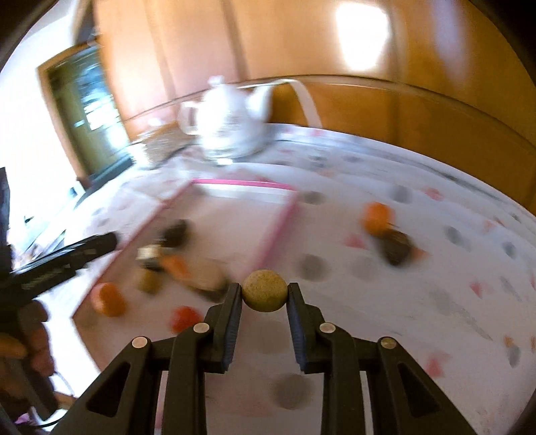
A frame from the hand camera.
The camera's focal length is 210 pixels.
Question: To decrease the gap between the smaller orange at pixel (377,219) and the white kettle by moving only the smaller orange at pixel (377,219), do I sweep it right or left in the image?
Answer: left

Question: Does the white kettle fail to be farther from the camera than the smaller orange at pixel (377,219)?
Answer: no

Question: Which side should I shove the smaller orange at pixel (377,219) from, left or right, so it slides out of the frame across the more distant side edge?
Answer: right

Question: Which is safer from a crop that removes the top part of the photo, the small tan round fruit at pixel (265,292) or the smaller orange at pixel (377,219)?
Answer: the small tan round fruit

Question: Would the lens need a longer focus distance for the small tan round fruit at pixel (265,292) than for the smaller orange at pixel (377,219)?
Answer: no

